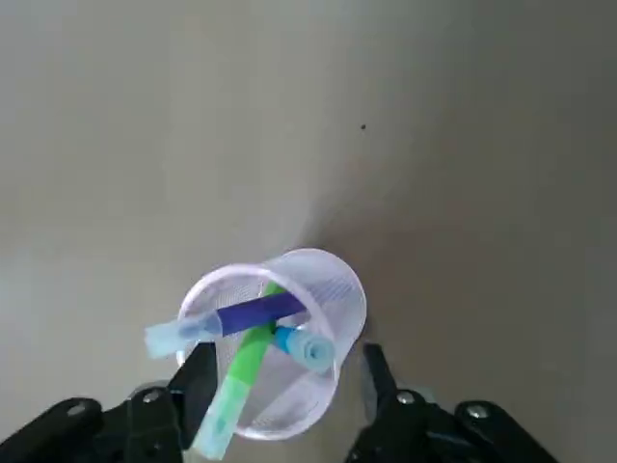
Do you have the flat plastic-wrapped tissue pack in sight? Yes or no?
No.
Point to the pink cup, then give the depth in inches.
(291, 393), 8.2 inches
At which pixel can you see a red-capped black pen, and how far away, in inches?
No red-capped black pen visible.
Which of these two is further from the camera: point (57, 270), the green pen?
point (57, 270)
